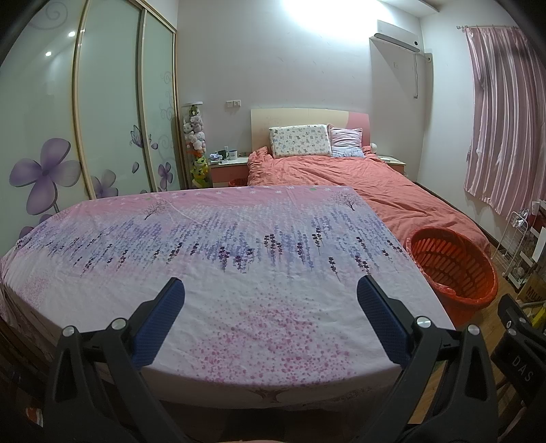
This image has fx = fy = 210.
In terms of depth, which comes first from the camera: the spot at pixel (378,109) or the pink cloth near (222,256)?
pink cloth near (222,256)
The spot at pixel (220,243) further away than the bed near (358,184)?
no
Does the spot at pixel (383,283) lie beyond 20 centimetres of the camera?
yes
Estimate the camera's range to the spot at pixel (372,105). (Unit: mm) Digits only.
2149
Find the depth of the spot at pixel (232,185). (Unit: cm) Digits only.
204.7
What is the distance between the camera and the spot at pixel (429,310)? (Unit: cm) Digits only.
22.6
